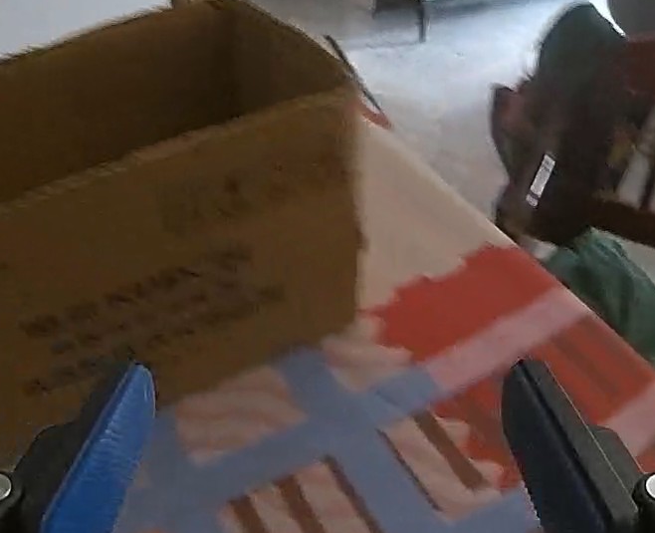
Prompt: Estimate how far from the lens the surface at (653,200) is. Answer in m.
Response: 0.562 m.

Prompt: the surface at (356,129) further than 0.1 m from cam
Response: Yes.

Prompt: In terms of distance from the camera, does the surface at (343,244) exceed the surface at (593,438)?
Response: Yes.

